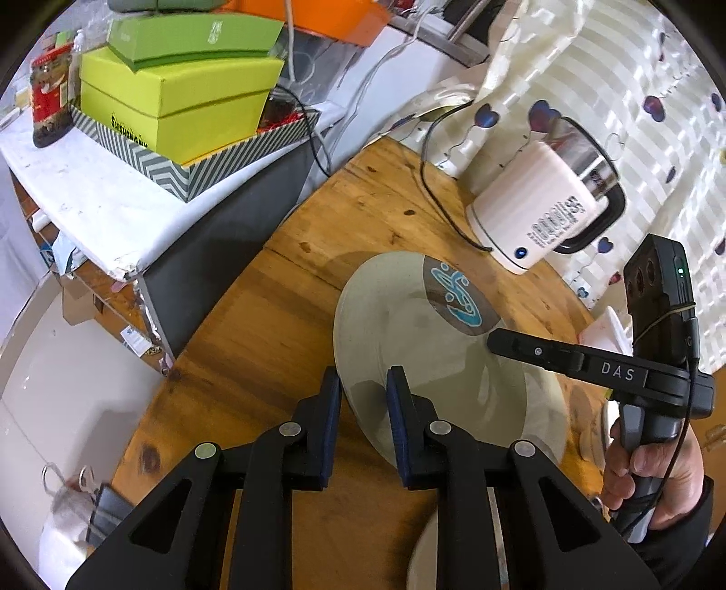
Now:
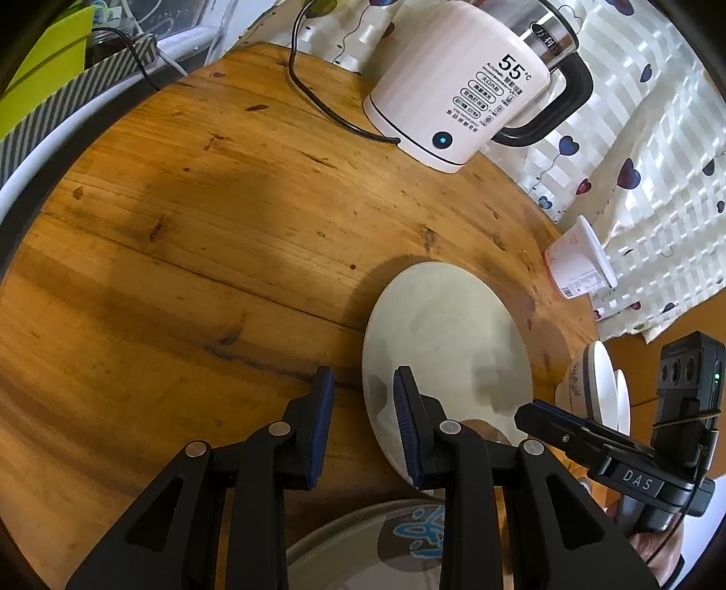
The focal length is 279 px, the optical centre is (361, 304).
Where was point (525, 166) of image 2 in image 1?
[570, 262]
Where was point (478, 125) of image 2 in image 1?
[545, 244]
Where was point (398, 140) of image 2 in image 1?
[491, 249]
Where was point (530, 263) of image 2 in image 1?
hidden
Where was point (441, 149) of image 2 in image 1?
[518, 259]
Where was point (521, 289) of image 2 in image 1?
hidden
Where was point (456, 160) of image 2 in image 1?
[526, 266]
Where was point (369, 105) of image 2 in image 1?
[471, 216]
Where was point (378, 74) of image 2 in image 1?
[471, 183]
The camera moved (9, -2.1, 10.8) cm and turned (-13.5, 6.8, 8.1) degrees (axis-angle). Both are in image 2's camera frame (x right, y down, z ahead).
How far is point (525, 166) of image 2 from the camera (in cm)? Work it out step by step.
Match in image 1: (570, 262)
Lens distortion: too large to triangulate
Estimated depth ~ 42.0 cm
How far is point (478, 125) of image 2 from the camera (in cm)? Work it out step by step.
Match in image 1: (545, 244)
Lens distortion: too large to triangulate
Estimated depth ~ 21.8 cm
